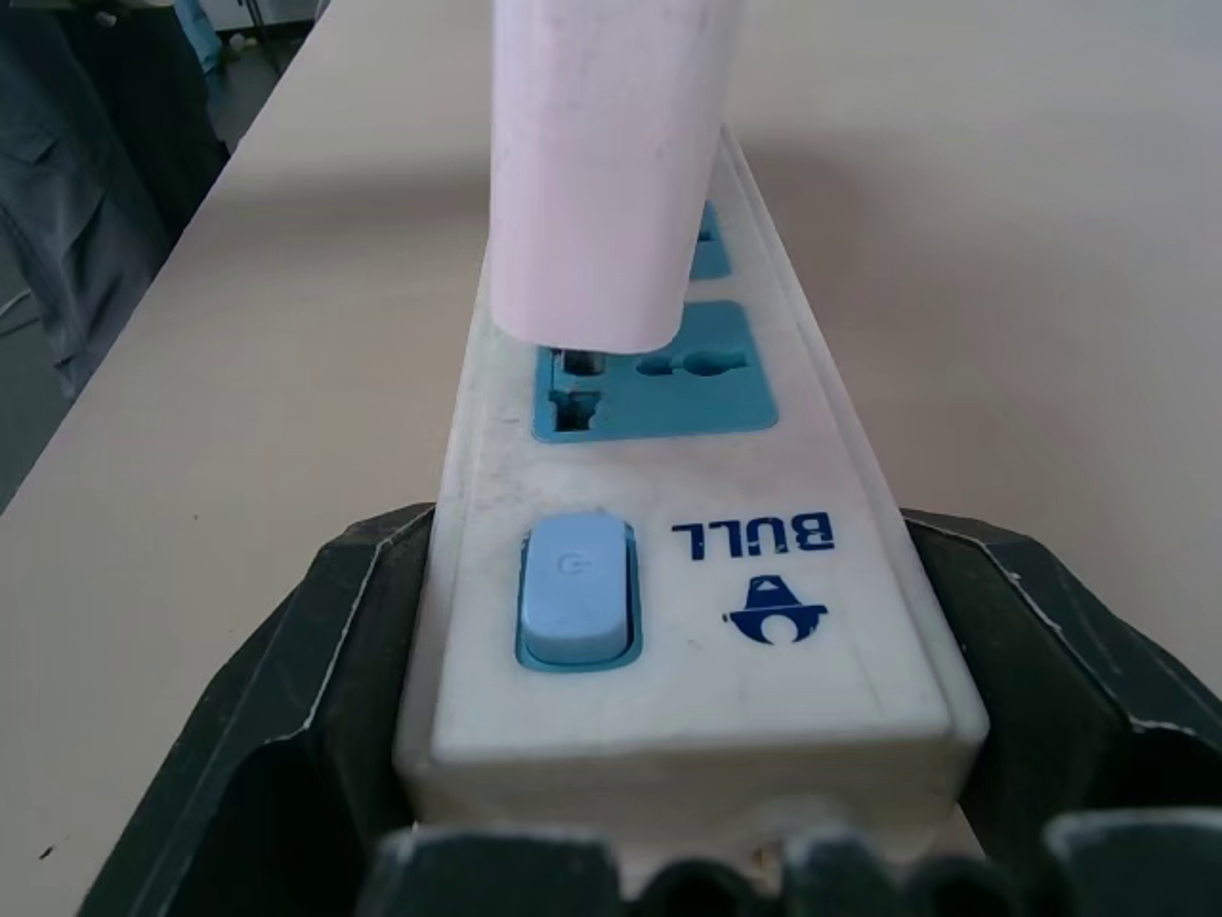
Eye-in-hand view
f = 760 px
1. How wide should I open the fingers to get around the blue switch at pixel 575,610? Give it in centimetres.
About 1.1 cm
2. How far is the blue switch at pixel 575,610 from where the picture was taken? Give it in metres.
About 0.072 m
